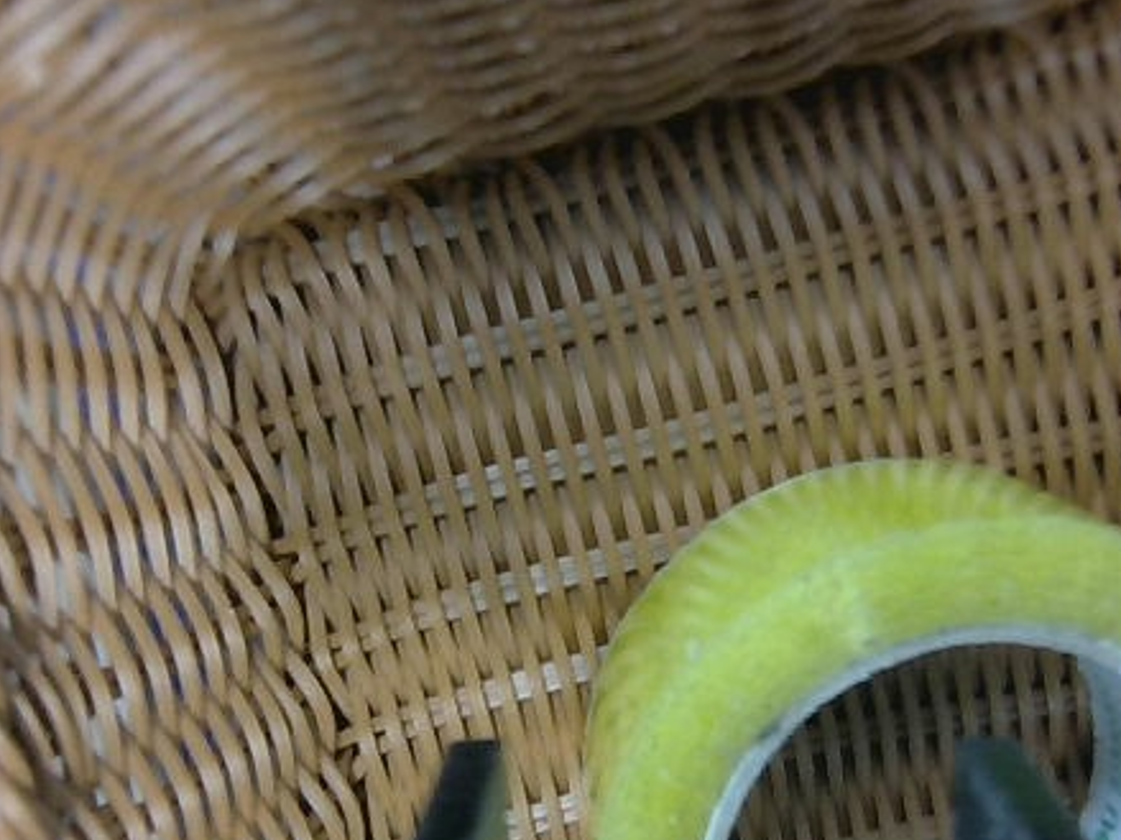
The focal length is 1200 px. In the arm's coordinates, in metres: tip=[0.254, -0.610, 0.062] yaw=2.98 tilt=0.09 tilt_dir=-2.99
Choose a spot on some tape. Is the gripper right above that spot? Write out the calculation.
Tape: pixel (864, 568)
Going straight down, the gripper lands at: (730, 783)
Gap right in the picture ~ 0.019 m
Gap up in the picture ~ 0.029 m
Picture right, in the arm's axes = (cos(yaw), sin(yaw)) = (cos(2.98), sin(2.98)) = (-0.987, 0.161)
Picture up, in the arm's axes = (-sin(yaw), cos(yaw)) = (-0.161, -0.987)
Move = gap right * picture right + gap up * picture up = 0.019 * (-0.987, 0.161) + 0.029 * (-0.161, -0.987) = (-0.023, -0.026) m
Goal = tip + move = (0.254, -0.610) + (-0.023, -0.026) = (0.231, -0.636) m
Distance to move = sqrt((-0.023)**2 + (-0.026)**2) = 0.035 m
Lined up (within 0.02 m)? 0.035 >= 0.02, so no
